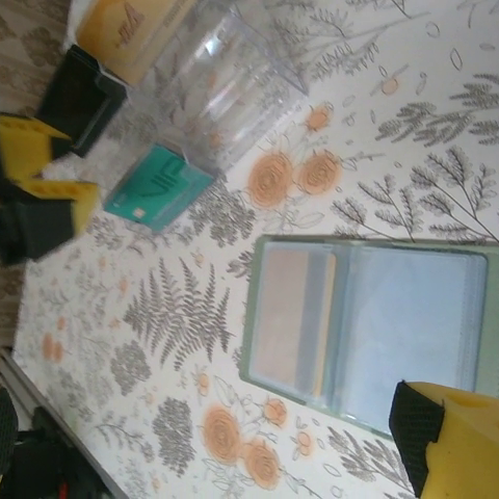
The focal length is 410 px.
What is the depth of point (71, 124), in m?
0.357
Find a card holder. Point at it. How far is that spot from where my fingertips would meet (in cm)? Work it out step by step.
Where the fingertips would meet: at (204, 403), depth ≈ 9.3 cm
Card holder: at (384, 322), depth ≈ 21.7 cm
Forward = object depth - fingertip depth = 21.7 - 9.3 = 12.4 cm
Right of the fingertips ≈ 9.8 cm
Down from the fingertips ≈ 0.4 cm
Distance = √(forward² + right² + down²) = √(12.4² + 9.8² + 0.4²) = 15.8 cm
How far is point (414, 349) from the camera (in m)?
0.205
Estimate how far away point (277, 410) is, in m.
0.270
